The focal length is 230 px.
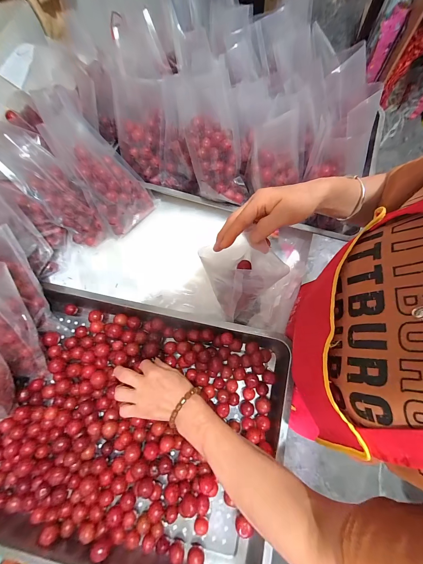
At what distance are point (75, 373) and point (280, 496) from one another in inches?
14.45

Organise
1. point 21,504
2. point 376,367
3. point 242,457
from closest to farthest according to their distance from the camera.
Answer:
1. point 376,367
2. point 242,457
3. point 21,504

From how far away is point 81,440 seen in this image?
0.396 metres

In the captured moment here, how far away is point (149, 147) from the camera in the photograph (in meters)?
0.480

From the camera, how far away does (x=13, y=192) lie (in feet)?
1.534

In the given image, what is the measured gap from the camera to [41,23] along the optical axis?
858 millimetres

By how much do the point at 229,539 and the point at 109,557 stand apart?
17.8 centimetres

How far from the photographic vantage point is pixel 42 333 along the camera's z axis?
0.469 metres

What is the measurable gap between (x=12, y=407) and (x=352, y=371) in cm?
52.4

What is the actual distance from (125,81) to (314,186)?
1.421 feet

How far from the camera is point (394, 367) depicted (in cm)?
16.4

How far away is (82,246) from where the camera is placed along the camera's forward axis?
0.540m

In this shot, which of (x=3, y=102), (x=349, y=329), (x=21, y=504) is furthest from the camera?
(x=3, y=102)

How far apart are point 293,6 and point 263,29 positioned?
0.197 feet

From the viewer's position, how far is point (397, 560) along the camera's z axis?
0.152m

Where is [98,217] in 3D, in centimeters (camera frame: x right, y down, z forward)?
(-22.6, -13.4, 50.0)

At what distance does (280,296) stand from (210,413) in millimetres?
248

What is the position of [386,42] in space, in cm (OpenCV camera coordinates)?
(97.7, -132.5, 121.6)

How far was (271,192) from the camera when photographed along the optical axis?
26.2 cm

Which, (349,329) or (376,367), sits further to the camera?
(349,329)

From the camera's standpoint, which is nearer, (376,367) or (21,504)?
(376,367)

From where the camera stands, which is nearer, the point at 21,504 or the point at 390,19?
the point at 21,504

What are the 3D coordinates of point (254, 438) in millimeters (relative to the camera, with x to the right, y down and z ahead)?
(72, 251, 370)
